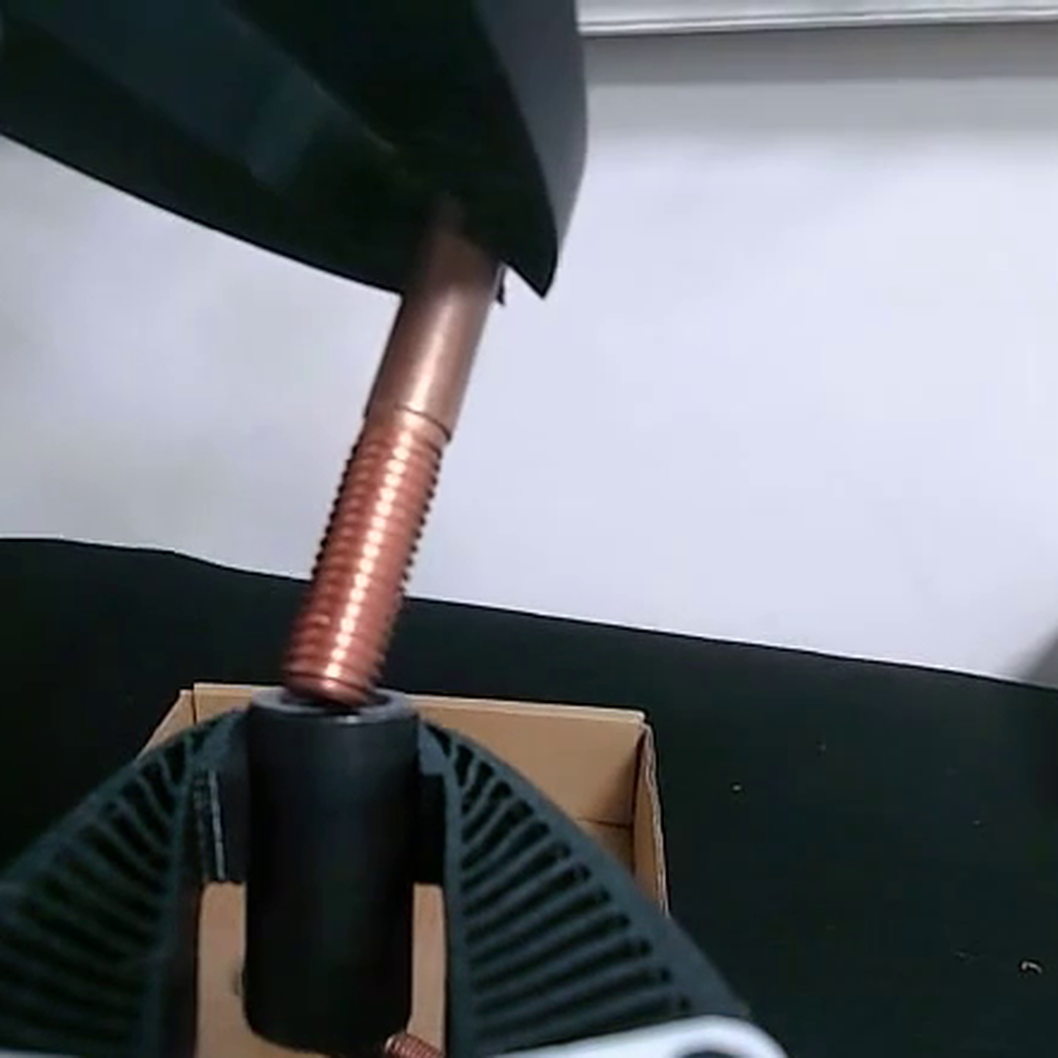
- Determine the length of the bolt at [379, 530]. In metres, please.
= 0.057
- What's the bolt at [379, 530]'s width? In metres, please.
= 0.011
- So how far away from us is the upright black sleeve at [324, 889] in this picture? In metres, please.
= 0.122
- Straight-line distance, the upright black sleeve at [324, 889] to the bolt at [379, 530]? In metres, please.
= 0.042
